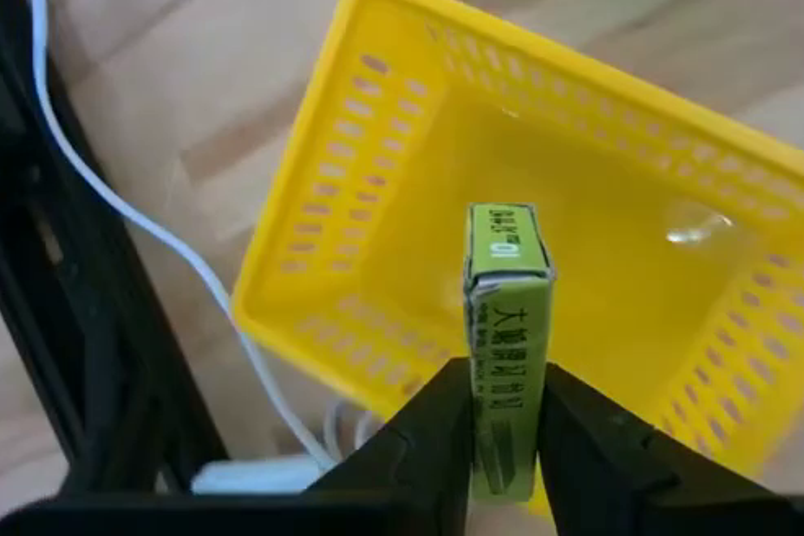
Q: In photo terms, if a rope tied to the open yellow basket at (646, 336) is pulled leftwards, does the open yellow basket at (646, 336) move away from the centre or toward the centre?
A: toward the centre
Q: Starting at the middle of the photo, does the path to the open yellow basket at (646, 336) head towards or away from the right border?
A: towards
